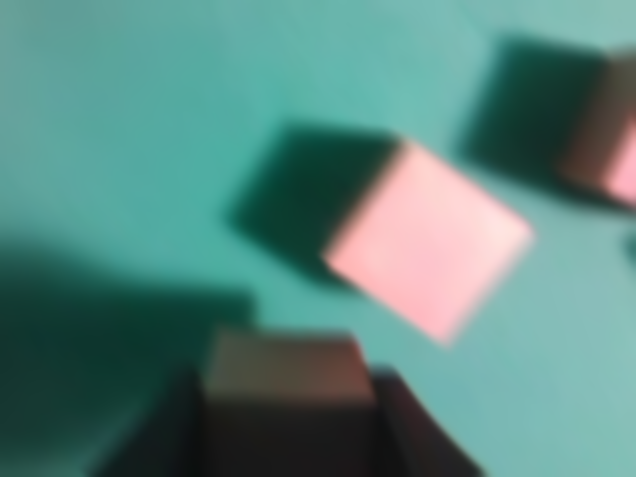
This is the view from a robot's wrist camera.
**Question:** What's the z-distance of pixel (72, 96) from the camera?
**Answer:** Pixel (72, 96) sits about 15.3 centimeters away.

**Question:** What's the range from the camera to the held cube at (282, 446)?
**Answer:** Around 10.5 centimeters.

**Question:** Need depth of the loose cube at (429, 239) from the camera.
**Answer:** It's roughly 12.5 centimeters from the lens.

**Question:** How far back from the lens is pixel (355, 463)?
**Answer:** Pixel (355, 463) sits about 10.7 centimeters away.

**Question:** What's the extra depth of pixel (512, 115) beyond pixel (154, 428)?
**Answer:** Something like 5.7 centimeters.

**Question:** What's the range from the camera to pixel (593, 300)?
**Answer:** It's 15.8 centimeters away.

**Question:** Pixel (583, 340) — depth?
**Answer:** Depth: 16.1 centimeters.

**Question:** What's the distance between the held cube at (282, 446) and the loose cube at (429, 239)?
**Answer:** About 4.9 centimeters, straight-line.

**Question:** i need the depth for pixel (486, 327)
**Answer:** Its depth is about 16.1 centimeters.

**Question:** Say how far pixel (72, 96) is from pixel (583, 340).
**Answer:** Estimated: 14.2 centimeters.

